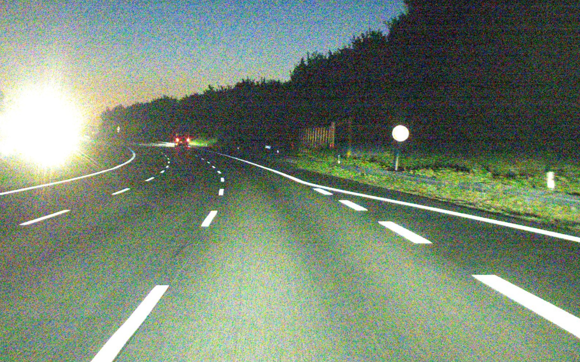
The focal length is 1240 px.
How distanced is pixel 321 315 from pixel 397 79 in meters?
57.7

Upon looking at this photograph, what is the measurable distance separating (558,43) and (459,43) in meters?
18.7

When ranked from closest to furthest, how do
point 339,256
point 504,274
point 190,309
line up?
point 190,309
point 504,274
point 339,256

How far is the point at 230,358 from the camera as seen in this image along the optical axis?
910cm

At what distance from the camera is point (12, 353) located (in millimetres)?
9287

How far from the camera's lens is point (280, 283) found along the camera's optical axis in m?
14.2

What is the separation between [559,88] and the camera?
138 ft

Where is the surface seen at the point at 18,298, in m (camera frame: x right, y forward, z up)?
(-2.78, 12.71, -1.20)

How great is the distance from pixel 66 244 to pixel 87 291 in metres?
6.37

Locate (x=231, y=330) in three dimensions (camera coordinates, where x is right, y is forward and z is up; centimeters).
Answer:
(-51, 1066, -128)

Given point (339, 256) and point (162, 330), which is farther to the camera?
point (339, 256)

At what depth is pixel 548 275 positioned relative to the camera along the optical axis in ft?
50.4

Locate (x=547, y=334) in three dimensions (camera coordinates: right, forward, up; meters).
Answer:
(2.14, 10.27, -1.27)

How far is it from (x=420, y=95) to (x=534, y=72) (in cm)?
2559

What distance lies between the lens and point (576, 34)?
41937 mm

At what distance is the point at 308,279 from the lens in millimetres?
14673

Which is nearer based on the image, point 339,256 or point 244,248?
point 339,256

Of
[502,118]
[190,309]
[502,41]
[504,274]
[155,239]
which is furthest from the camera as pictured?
[502,41]

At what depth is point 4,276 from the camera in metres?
15.0

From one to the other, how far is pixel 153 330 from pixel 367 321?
1.96m

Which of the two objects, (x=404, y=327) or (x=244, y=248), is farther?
(x=244, y=248)

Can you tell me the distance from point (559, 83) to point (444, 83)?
18.1 meters

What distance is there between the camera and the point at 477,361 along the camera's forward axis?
9.00 meters
